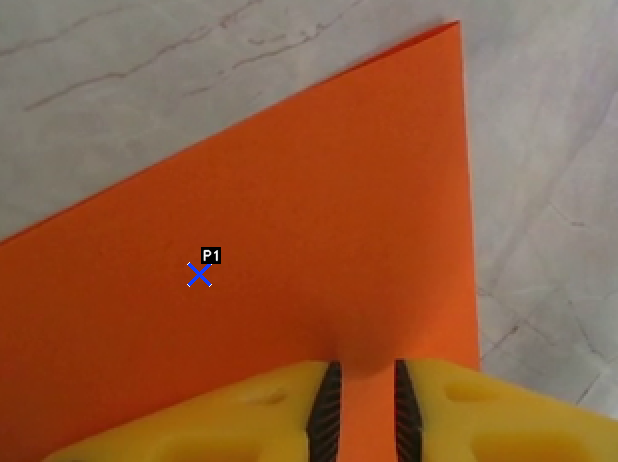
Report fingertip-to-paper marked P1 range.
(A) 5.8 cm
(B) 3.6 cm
(B) 3.6 cm
